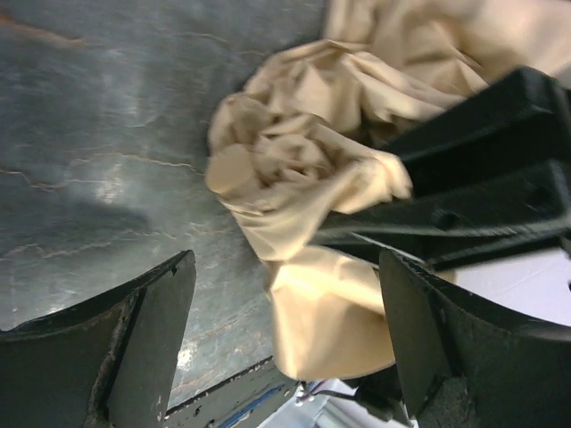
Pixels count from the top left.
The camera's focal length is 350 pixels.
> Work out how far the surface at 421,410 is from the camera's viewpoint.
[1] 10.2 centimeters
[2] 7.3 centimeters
1
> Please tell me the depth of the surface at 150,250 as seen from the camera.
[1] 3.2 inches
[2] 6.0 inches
2
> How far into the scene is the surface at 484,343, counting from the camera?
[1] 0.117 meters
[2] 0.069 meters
2
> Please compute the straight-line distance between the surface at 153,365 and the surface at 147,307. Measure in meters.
0.019 meters.
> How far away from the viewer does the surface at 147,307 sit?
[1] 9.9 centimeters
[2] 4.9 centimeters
1
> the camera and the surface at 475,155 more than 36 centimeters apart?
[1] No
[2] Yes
1
